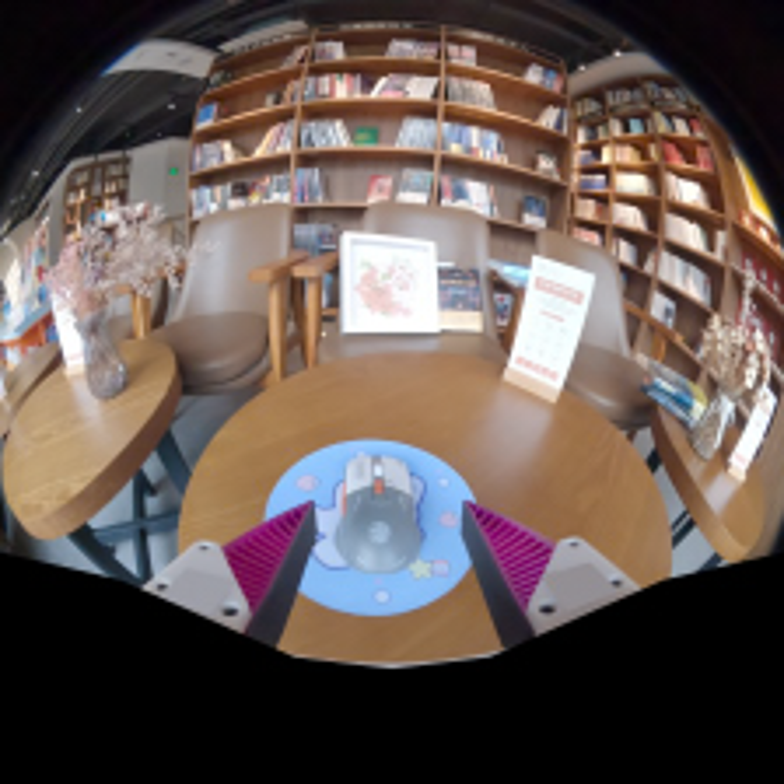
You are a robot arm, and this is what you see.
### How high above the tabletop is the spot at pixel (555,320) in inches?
It's 5.0 inches up.

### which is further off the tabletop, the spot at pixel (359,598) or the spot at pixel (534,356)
The spot at pixel (534,356) is higher.

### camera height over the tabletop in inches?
The camera is at 9.8 inches.

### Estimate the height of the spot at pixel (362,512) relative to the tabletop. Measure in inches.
Its height is 1.9 inches.

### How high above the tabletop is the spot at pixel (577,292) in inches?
Its height is 7.2 inches.

